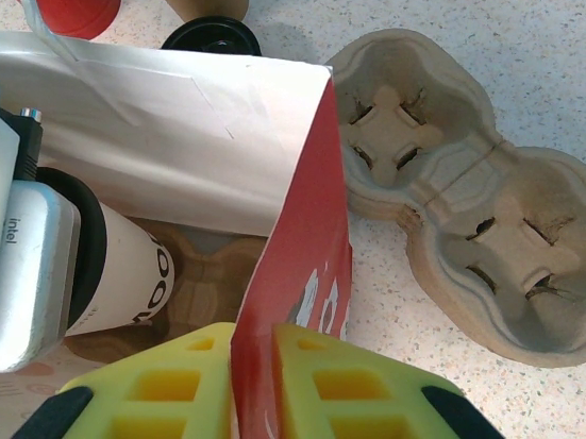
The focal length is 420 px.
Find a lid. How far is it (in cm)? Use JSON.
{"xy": [216, 34], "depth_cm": 35.8}
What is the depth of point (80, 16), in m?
0.425
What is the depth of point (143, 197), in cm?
25.7
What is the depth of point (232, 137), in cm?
16.1
